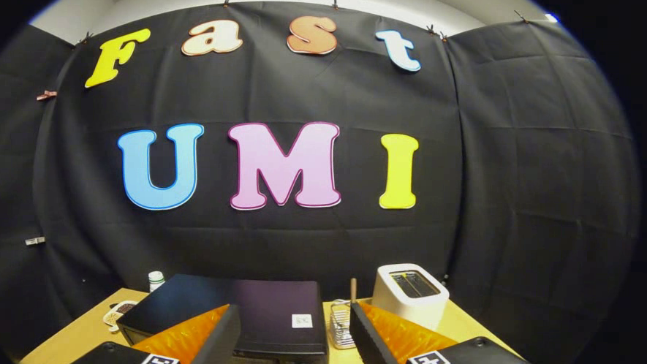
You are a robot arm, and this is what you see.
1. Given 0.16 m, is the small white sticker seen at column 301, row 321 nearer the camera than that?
no
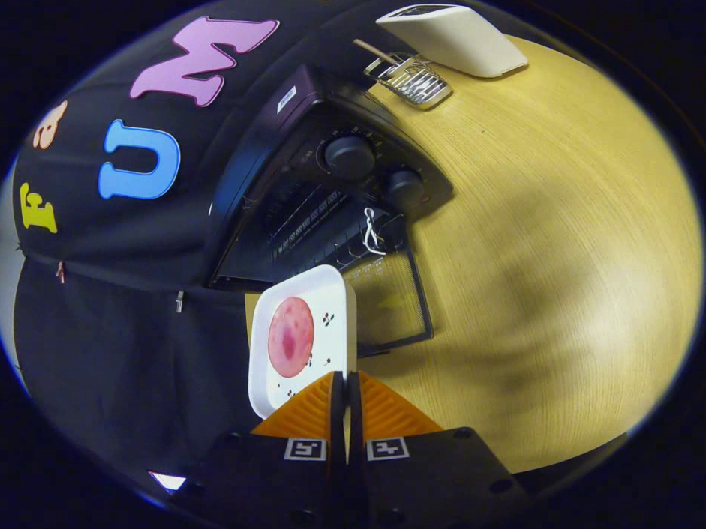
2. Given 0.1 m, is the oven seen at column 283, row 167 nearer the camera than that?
no
